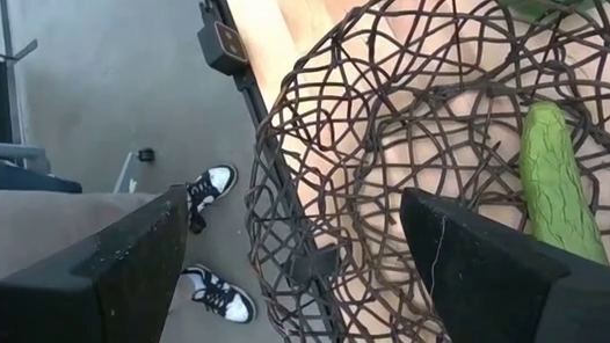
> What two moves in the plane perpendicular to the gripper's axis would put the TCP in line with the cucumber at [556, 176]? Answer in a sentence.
The gripper should go 19.0 cm to the right and 5.9 cm down.
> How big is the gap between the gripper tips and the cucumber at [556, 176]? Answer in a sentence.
It measures 24.0 cm.
